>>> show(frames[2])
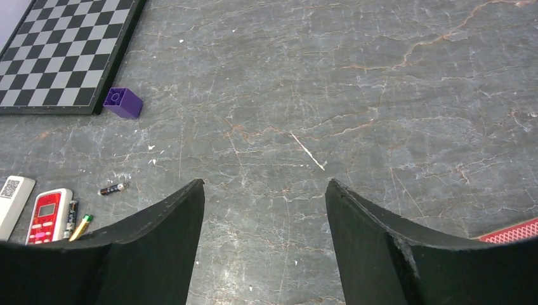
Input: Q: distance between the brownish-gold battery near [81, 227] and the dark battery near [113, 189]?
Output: 6.6 cm.
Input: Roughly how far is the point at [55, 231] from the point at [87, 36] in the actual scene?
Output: 36.6 cm.
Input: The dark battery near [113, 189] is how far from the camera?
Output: 38.5 cm.
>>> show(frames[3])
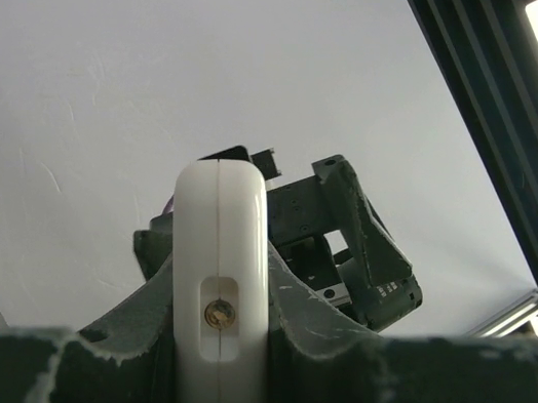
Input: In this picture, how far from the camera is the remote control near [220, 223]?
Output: 7.5 cm.
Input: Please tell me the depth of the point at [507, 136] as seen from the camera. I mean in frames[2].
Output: 29.3 cm.
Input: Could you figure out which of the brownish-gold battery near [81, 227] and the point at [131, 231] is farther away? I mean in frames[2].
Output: The brownish-gold battery near [81, 227].
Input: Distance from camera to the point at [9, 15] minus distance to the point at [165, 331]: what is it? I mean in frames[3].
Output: 61.7 cm.
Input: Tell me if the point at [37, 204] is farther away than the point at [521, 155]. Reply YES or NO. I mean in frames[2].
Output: YES.
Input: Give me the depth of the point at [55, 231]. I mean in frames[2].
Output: 37.3 cm.
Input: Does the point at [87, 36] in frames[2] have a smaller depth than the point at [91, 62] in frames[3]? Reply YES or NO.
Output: YES.
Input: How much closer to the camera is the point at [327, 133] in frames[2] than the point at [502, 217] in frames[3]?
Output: 62.8 cm.
